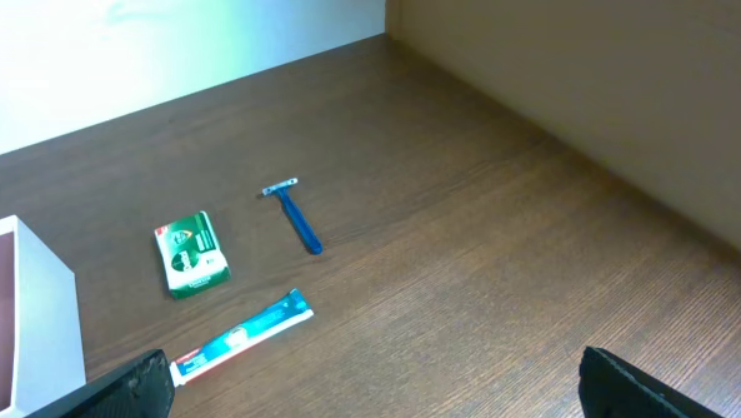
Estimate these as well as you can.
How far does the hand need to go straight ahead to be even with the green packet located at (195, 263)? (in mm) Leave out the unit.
277
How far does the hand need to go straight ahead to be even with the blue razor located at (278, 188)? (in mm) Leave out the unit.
400
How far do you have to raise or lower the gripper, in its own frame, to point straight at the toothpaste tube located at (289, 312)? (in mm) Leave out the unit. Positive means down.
164
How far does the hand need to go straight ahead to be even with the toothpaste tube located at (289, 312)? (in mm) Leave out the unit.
242
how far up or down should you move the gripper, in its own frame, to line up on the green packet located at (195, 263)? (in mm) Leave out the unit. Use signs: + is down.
131
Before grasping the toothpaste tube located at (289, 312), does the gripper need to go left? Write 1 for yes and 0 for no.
1
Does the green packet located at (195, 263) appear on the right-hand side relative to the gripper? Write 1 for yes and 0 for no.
0
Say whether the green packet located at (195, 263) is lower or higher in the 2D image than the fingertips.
higher
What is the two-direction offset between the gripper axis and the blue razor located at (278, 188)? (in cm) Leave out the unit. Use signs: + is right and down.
-11.0, 9.6
